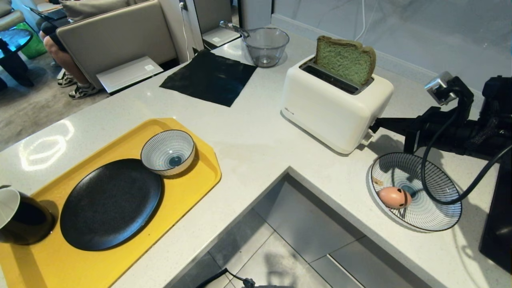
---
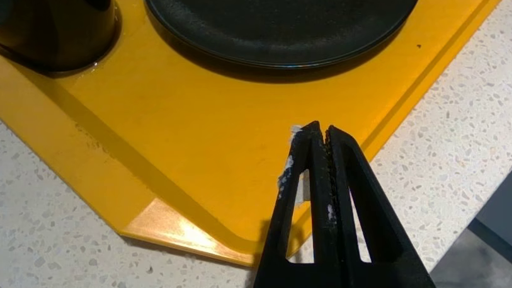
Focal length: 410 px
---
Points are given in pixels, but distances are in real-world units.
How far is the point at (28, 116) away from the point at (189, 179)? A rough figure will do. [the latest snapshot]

95 mm

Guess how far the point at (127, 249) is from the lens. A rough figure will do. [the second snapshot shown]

227 mm

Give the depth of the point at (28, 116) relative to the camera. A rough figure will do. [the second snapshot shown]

239 mm

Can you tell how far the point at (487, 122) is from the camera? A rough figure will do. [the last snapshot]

251 mm

